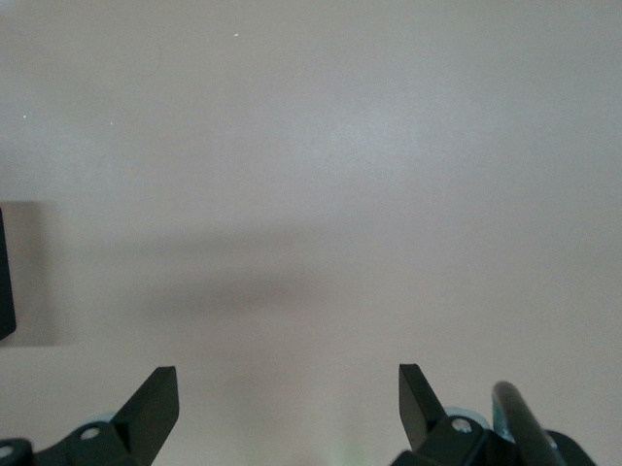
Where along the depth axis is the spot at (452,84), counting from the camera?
58.0 cm
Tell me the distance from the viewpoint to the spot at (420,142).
59.3 cm
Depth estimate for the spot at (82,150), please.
59.9 cm
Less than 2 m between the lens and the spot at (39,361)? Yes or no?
yes
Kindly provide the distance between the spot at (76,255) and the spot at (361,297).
48.2 cm
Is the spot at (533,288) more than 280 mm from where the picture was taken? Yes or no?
yes
